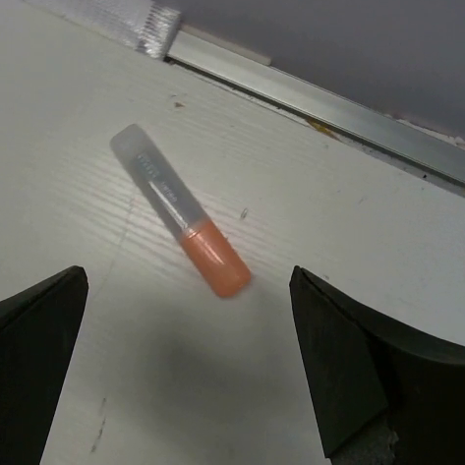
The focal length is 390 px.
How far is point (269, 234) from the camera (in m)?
0.236
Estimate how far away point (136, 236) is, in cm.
23.8
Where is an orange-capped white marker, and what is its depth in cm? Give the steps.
Pixel: (180, 211)
Edge pixels: (121, 132), (239, 290)
Size in pixels = √((239 − 121)² + (290 − 132)²) = 197 px
True size ≈ 12.2 cm
Distance = focal length × true size / size in pixels = 390 × 12.2 / 197 = 24.2 cm
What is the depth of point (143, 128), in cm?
24.4
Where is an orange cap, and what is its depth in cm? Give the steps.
Pixel: (206, 246)
Edge pixels: (195, 231), (239, 290)
Size in pixels = √((239 − 195)² + (290 − 231)²) = 74 px
True size ≈ 4.3 cm
Distance = focal length × true size / size in pixels = 390 × 4.3 / 74 = 22.7 cm
